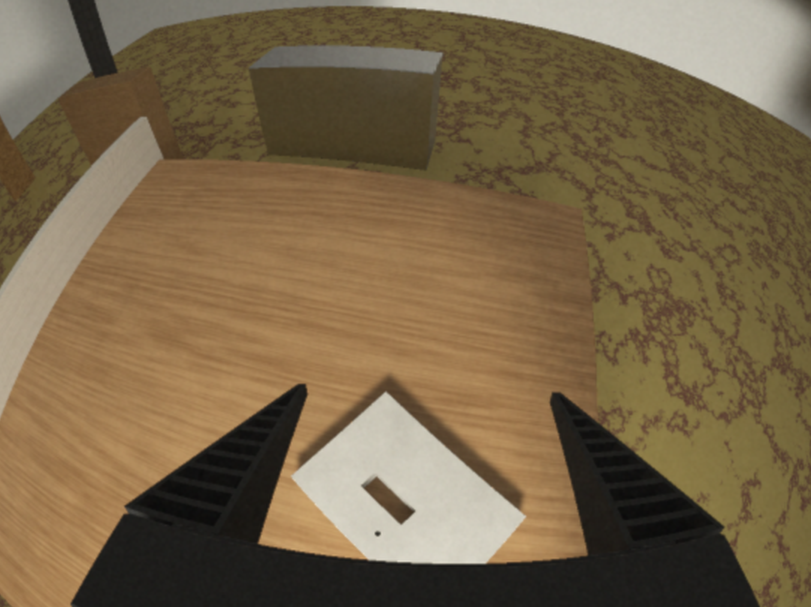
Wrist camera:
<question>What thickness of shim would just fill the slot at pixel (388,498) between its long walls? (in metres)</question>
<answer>0.021</answer>
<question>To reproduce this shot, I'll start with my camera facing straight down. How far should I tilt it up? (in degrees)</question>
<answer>34</answer>
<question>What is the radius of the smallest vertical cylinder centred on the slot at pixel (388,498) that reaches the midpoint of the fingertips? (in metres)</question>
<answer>0.025</answer>
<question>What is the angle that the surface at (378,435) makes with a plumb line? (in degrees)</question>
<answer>90</answer>
